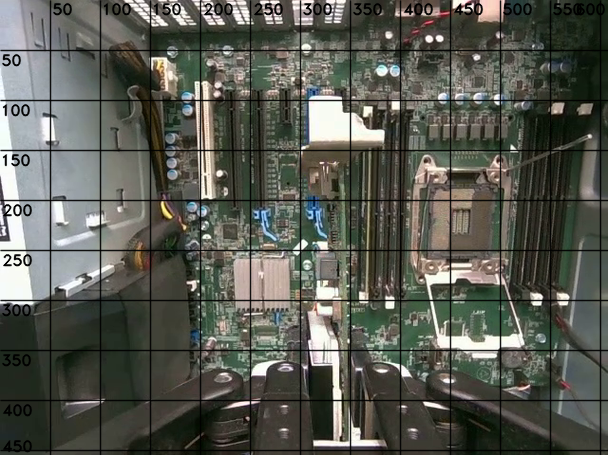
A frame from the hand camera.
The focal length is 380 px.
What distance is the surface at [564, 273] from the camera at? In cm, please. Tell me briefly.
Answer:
Roughly 29.8 centimeters from the viewpoint.
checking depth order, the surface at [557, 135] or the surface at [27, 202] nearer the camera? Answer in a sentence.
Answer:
The surface at [27, 202] is closer.
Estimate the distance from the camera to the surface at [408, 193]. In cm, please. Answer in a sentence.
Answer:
It's 29.1 centimeters away.
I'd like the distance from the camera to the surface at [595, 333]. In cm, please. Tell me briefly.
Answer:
Somewhere near 27.7 centimeters.
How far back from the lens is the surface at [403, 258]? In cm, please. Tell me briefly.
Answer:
Around 29.8 centimeters.
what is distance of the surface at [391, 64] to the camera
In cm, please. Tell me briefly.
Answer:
Close to 27.7 centimeters.
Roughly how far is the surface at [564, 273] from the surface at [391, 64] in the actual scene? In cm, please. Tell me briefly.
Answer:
Approximately 21.6 centimeters.
